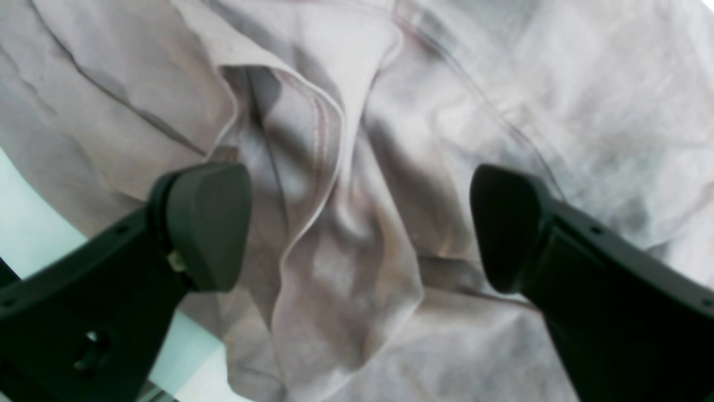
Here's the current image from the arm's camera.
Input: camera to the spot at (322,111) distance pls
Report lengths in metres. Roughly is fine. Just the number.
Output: 0.11
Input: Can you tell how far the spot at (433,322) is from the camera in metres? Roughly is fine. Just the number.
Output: 0.12
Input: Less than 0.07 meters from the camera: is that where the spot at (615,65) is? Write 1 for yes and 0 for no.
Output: 0
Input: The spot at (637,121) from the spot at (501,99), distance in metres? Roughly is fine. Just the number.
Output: 0.06
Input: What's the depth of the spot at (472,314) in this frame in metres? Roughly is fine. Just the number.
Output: 0.12
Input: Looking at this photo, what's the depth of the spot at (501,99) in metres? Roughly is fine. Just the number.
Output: 0.14
